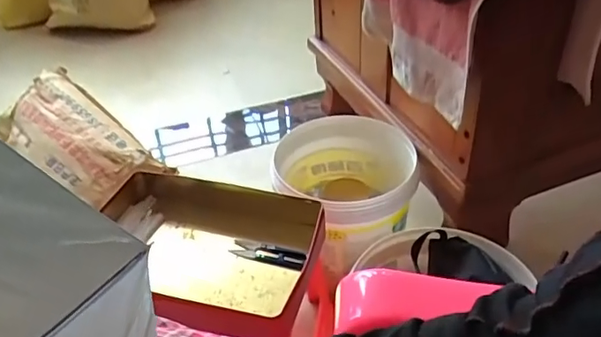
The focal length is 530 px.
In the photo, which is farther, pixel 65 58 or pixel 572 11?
pixel 65 58

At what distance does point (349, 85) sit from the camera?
3.958 feet

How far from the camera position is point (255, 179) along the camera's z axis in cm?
128.0

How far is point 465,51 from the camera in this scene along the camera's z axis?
706mm

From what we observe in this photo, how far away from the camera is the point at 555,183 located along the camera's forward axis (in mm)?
965

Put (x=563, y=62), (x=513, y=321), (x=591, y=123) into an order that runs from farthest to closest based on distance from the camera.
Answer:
(x=591, y=123)
(x=563, y=62)
(x=513, y=321)

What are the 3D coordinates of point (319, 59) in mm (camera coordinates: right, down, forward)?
(45, -263, 1282)

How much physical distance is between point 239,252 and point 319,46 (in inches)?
28.51

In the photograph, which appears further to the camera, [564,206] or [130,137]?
[130,137]

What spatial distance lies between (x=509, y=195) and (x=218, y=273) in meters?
0.544

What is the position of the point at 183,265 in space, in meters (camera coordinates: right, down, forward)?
(-0.152, 0.125, 0.690)

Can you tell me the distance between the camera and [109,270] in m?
0.433

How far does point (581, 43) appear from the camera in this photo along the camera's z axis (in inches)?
30.46

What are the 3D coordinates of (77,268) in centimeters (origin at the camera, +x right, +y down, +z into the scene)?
(-18.6, 8.3, 44.3)

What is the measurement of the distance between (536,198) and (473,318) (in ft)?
2.389

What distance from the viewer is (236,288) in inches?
26.67

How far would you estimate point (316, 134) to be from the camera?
1000 mm

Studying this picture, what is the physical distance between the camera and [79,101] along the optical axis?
118.4cm

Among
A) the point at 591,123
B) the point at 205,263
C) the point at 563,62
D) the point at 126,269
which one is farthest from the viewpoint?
the point at 591,123

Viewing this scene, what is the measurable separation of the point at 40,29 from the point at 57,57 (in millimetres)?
154

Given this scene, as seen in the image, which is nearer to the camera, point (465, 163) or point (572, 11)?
point (572, 11)

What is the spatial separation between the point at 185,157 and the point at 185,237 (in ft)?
6.413

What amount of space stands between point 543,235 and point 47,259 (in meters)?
0.895
